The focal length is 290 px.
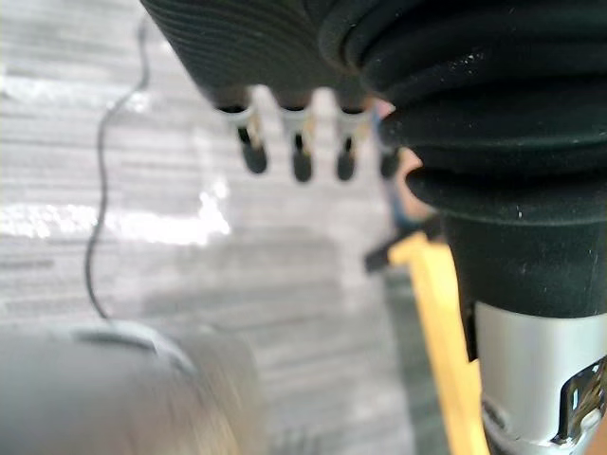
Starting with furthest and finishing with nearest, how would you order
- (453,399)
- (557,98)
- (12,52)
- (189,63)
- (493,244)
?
(12,52), (453,399), (189,63), (493,244), (557,98)

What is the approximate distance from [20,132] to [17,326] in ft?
1.069

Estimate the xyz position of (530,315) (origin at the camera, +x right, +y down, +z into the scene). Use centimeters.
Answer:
(5.0, 1.8, 6.5)

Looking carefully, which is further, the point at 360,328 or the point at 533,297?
the point at 360,328

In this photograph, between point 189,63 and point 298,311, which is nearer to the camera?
point 189,63

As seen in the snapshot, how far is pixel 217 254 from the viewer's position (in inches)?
20.77

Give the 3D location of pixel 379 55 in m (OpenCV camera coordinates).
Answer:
(0.015, -0.040, 0.062)

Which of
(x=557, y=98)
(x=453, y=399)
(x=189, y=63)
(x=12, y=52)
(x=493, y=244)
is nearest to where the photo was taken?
(x=557, y=98)

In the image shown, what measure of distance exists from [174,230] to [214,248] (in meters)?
0.077

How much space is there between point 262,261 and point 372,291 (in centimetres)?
24.6

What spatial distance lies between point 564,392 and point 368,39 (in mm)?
92

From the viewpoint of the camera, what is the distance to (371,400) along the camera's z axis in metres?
0.540

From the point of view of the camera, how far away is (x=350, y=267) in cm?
61.5

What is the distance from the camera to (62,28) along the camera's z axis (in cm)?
56.2

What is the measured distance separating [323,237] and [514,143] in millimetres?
568

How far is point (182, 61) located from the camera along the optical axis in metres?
0.093

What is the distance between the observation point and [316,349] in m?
0.535

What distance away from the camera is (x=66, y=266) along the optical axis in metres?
0.445

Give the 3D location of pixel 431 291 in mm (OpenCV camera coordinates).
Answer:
(191, 85, 451)

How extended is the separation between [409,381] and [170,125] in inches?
27.94

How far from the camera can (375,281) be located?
0.626 metres

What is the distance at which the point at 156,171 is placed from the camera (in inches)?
21.17

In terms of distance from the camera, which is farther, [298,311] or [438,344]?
[298,311]
